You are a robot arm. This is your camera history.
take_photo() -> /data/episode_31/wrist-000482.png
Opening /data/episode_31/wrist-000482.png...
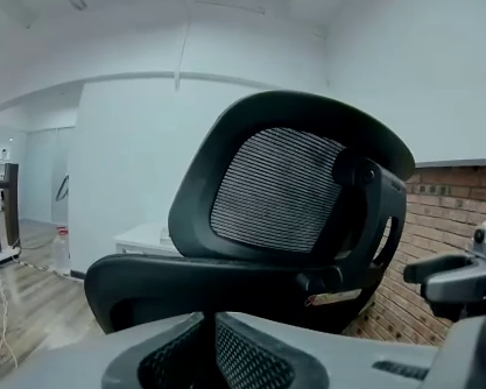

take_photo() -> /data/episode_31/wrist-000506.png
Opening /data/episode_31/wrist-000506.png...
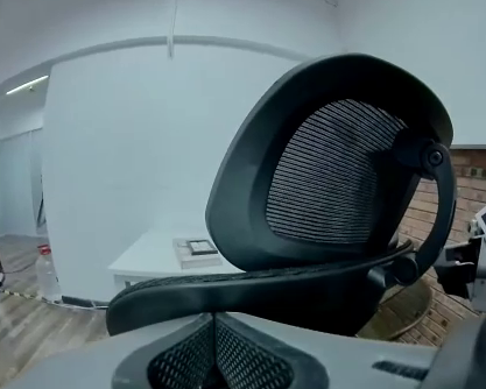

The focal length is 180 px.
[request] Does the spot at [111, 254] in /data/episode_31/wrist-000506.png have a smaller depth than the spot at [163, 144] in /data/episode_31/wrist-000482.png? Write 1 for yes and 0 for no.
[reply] 1
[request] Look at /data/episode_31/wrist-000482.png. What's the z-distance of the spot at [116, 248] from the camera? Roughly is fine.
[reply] 0.9 m
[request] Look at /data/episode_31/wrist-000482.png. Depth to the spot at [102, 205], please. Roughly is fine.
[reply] 1.4 m
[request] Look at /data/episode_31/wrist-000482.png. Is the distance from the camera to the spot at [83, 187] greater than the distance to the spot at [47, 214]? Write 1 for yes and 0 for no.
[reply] 0
